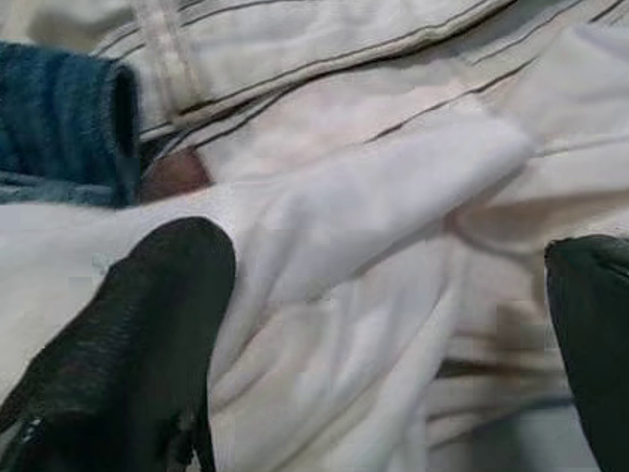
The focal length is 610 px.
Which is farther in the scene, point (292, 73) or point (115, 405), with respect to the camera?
point (292, 73)

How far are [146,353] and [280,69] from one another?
128 millimetres

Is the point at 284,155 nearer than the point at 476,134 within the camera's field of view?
No

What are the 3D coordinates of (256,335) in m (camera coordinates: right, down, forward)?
(-0.010, 0.018, 0.109)

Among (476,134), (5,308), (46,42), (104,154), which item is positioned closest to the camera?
(5,308)

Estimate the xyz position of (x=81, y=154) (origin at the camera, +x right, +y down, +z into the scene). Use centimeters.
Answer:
(-6.1, -2.1, 16.1)

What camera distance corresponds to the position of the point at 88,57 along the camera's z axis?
0.164 m

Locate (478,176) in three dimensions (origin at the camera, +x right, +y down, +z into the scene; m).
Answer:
(0.034, -0.012, 0.124)

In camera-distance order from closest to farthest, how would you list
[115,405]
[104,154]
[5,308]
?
[115,405] < [5,308] < [104,154]

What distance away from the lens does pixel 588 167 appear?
0.122 m

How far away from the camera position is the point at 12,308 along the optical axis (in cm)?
9.5

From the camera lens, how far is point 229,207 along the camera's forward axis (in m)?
0.114

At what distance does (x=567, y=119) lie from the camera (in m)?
0.127

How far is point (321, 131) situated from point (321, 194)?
0.064m

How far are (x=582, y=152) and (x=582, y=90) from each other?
0.049ft

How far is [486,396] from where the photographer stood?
129 millimetres

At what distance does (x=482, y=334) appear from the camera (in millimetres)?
128

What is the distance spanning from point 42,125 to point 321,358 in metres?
0.104

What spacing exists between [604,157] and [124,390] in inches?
4.03

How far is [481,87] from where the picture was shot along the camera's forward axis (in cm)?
18.0

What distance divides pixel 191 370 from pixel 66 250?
0.032 metres

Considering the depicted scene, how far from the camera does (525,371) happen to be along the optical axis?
0.128 meters

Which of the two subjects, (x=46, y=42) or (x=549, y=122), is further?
(x=46, y=42)
